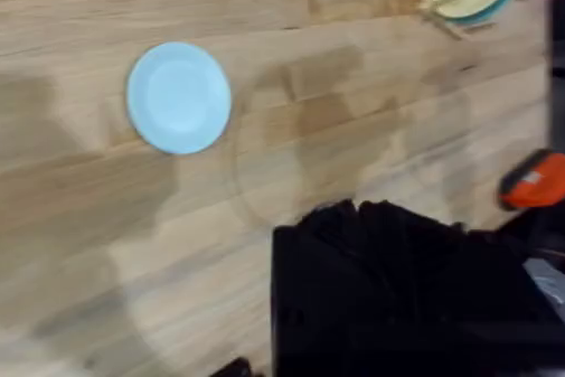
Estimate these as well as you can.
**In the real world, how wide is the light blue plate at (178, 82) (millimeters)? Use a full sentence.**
The real-world width of the light blue plate at (178, 82) is close to 114 millimeters.

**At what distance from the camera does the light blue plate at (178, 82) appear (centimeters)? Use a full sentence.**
The range from the camera to the light blue plate at (178, 82) is 42.9 centimeters.

